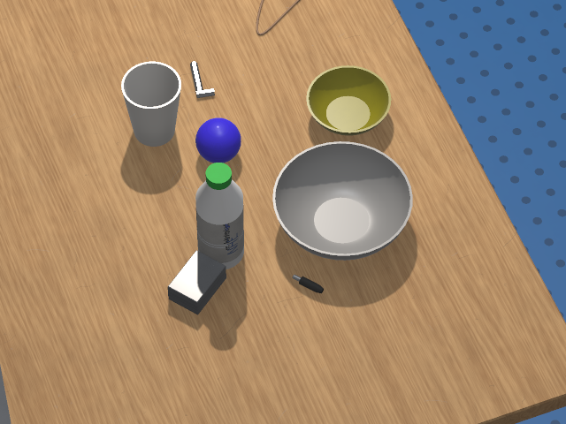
What's the z-distance of the cup near [152, 102] from the camera in metres?
2.91 metres.
the depth at the bottle near [220, 216] in metres?
2.70 metres.
At what distance from the camera does the surface at [384, 362] appear in metres?
2.72 metres.
The surface at [210, 276] — depth in metres?
2.75 metres.
Determine whether the surface at [311, 203] is positioned at a distance of less than 4 metres from the camera. Write 1 for yes and 0 for no.
1
what depth is the hex key near [198, 82] at
(Unit: metres)
2.95 metres.
I'd like the distance from the camera to the bowl near [342, 200]. (Unit: metres)
2.85 metres.
